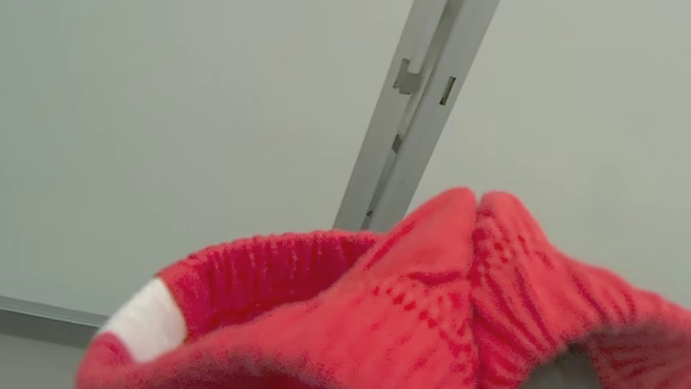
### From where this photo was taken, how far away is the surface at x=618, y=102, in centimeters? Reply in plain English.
The camera is separated from the surface at x=618, y=102 by 64.3 cm.

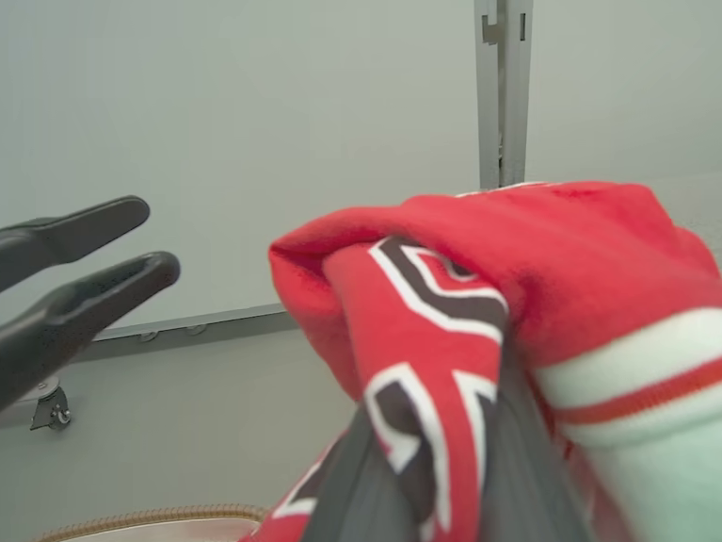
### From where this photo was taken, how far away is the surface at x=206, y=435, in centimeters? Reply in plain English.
The camera is separated from the surface at x=206, y=435 by 73.2 cm.

